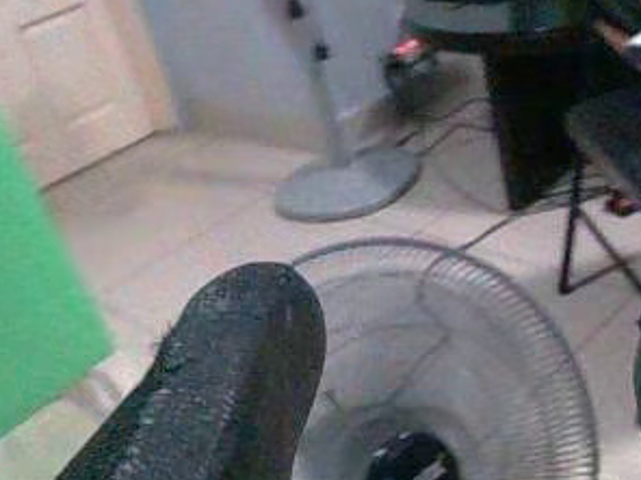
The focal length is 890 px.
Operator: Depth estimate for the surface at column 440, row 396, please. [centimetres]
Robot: 85.2cm, roughly.
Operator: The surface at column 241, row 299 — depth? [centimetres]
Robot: Around 8.5cm.
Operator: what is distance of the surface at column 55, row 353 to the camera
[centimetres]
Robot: It's about 42.6cm away.
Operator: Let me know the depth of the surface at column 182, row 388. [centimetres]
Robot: About 7.3cm.
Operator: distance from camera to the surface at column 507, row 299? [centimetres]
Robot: It's roughly 83.8cm from the lens.
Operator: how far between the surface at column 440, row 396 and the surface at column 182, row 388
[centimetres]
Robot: Around 80.3cm.
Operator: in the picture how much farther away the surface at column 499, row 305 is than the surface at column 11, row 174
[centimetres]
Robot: About 44.8cm further away.
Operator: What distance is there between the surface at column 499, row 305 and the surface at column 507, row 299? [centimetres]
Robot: Just about 1.1cm.
